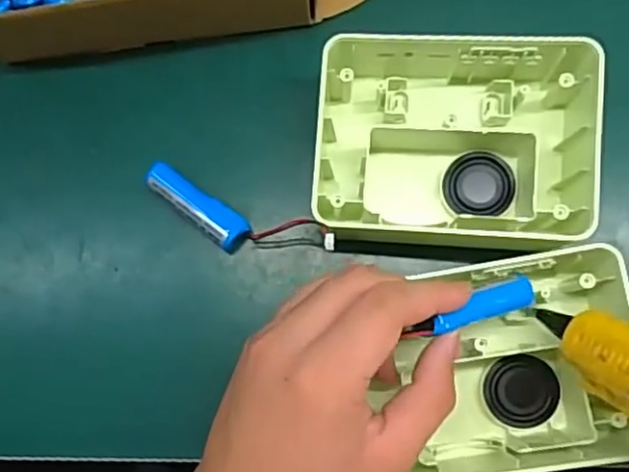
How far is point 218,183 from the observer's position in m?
0.383

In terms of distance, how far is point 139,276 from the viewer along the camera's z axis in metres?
0.382

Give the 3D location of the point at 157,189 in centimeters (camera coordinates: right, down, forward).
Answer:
(-9.5, -2.7, 37.3)

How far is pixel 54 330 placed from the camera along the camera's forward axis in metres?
0.381

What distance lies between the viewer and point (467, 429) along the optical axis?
36.4 cm

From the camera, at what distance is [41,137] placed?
1.254 feet

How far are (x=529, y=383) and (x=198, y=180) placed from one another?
22.0 cm

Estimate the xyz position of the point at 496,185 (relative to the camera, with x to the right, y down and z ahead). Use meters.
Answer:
(0.101, -0.027, 0.376)

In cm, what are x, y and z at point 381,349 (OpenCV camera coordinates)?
(2.7, 4.8, 26.5)

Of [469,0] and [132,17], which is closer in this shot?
[132,17]

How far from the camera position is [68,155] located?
0.383 m

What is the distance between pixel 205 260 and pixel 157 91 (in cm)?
10.8

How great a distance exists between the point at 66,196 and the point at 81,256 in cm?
3.8

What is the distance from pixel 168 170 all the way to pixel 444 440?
0.732ft

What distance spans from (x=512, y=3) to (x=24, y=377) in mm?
374

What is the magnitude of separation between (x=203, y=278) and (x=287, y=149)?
0.305 feet

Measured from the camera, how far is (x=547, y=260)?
33.3 cm

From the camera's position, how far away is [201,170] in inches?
15.07

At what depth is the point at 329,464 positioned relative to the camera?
0.881ft
